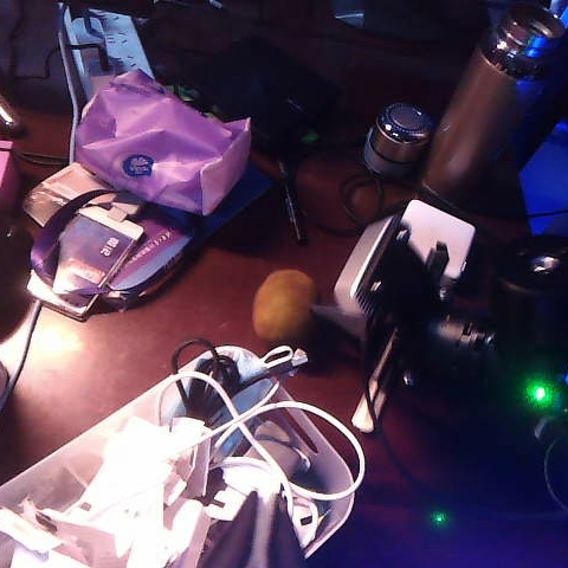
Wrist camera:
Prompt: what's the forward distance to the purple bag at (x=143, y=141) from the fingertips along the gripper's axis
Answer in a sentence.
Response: Along where the gripper points, the separation between its tips and the purple bag at (x=143, y=141) is 421 millimeters.

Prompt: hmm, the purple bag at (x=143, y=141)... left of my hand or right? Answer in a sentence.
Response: The side of the gripper that the purple bag at (x=143, y=141) is on is the left.

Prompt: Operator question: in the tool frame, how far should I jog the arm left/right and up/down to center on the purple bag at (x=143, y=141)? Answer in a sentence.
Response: To line the gripper up with the purple bag at (x=143, y=141) in its own frame, it should move 152 millimeters to the left and 42 millimeters down.

